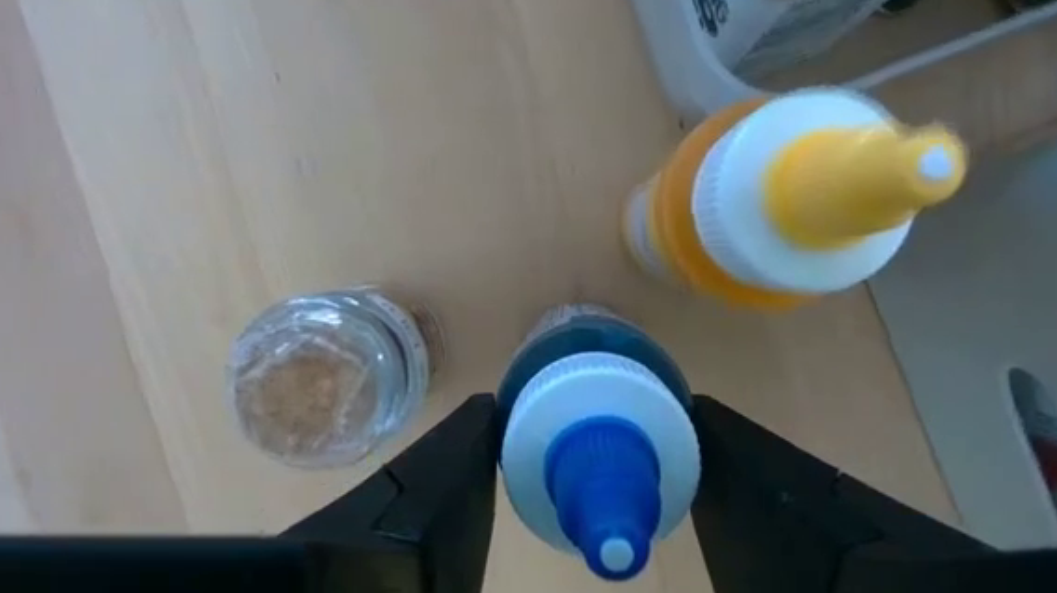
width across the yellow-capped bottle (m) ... 0.036
